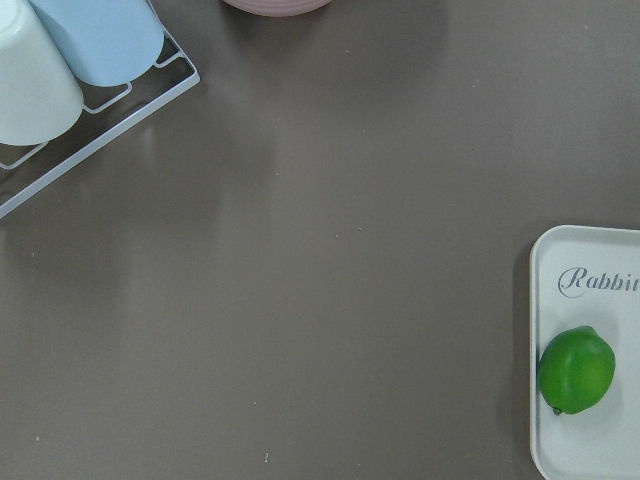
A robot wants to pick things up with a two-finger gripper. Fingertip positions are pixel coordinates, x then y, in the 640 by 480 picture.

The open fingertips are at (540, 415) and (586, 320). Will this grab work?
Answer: Yes

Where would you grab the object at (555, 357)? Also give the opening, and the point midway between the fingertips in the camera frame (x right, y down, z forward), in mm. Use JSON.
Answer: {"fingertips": [[539, 325], [595, 409]], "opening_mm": 80, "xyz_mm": [203, 102, 382]}

